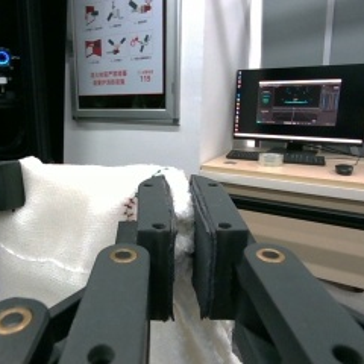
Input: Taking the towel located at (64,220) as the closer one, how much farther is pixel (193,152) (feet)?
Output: 4.3 feet
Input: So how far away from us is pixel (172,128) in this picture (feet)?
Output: 4.9 feet
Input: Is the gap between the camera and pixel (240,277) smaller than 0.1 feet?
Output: no
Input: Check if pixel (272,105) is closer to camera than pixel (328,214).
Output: no
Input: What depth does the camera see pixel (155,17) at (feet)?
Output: 4.6 feet
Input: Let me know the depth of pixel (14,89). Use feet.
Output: 4.8 feet
